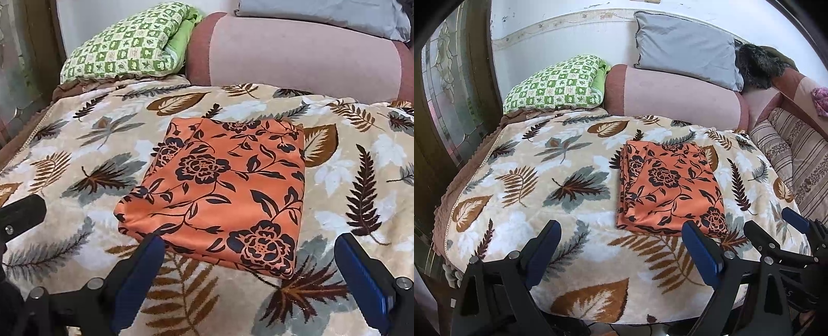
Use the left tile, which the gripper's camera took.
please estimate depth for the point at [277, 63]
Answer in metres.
0.634
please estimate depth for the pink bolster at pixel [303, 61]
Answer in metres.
0.608
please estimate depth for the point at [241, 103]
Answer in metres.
0.588
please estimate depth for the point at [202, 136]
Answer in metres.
0.410
